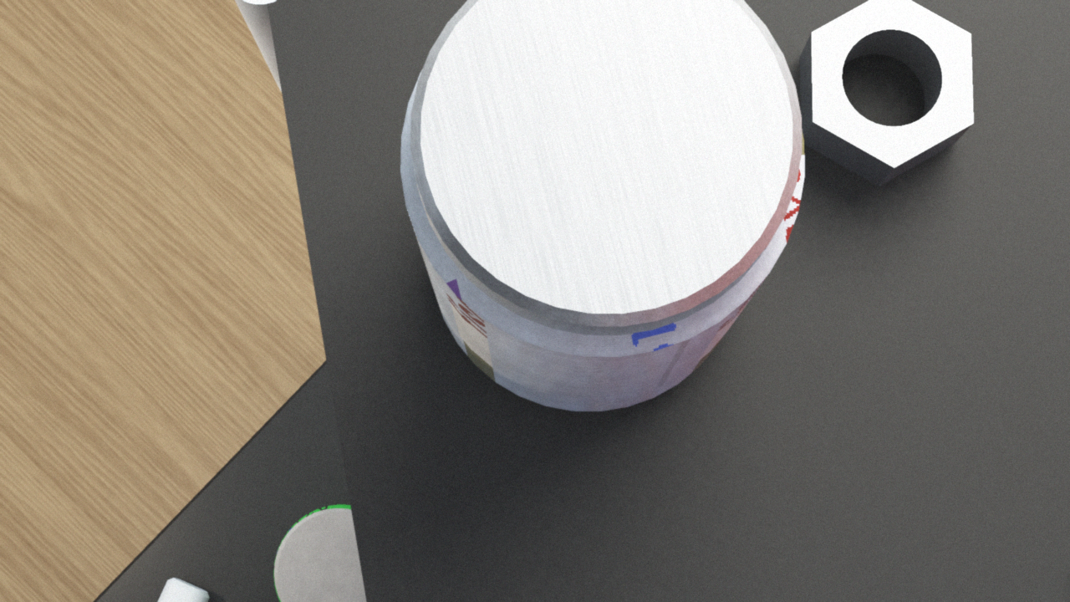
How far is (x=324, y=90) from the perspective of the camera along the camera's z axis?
460 millimetres

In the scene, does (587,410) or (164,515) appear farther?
(164,515)

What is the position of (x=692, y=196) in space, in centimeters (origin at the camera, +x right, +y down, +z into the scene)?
(2.8, -1.9, 32.5)

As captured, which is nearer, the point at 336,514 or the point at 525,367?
the point at 525,367

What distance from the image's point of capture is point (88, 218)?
5.619 feet

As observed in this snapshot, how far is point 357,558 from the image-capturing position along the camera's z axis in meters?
0.918

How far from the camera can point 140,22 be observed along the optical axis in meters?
1.743

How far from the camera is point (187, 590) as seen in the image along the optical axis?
100.5 cm

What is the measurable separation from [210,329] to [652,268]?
1410mm

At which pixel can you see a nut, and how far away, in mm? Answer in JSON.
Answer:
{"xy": [908, 43], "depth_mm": 448}

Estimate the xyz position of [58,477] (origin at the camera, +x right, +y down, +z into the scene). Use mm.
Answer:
(-436, 162, 1674)

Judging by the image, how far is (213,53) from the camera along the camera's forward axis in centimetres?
173.8

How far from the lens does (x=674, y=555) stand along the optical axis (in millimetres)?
441

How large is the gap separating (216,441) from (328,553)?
0.784m

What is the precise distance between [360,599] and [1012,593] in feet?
1.713

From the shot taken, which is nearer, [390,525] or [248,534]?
[390,525]

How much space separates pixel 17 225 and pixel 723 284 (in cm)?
148.2

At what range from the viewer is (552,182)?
12.83 inches
